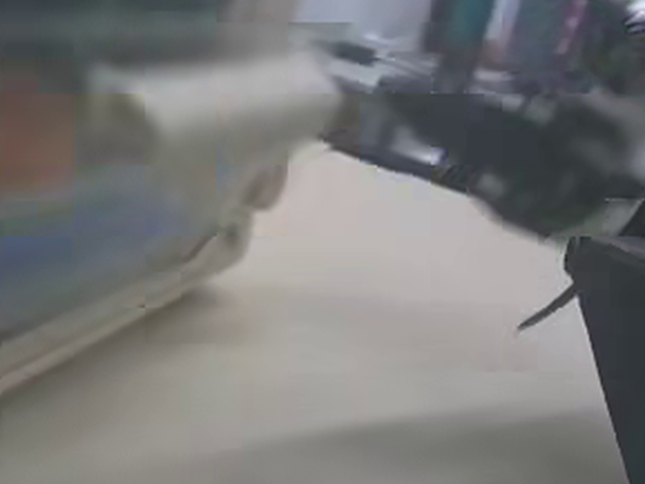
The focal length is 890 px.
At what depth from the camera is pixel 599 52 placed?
13.15 inches

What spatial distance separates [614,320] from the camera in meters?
0.095

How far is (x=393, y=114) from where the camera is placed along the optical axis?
36.9 centimetres

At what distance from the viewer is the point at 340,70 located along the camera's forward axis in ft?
1.213

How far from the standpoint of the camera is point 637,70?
32.7 centimetres

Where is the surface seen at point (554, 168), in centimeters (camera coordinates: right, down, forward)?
(8.7, -2.8, 34.5)

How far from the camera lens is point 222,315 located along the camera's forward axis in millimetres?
435

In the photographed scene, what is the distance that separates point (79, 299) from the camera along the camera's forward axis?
1.116ft

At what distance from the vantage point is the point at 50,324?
0.325m

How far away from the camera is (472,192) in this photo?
14.30 inches

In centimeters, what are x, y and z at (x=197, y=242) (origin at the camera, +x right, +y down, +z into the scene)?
(-5.8, 0.0, 40.7)

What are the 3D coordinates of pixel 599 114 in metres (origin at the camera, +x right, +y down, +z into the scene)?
(0.101, -0.047, 0.338)
